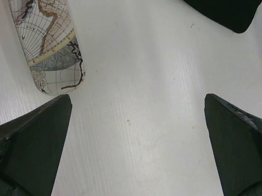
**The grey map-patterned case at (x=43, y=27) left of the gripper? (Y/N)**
Y

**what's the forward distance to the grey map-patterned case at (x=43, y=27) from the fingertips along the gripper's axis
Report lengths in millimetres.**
119 mm

